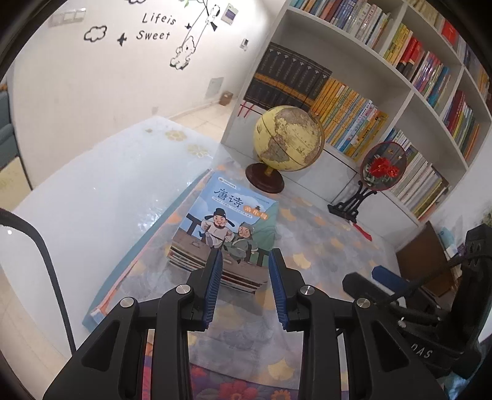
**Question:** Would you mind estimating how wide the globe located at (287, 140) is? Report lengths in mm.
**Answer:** Roughly 175 mm.

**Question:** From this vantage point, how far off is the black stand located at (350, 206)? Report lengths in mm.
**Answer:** The black stand located at (350, 206) sits about 656 mm away.

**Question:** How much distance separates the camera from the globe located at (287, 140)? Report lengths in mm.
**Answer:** That's 434 mm.

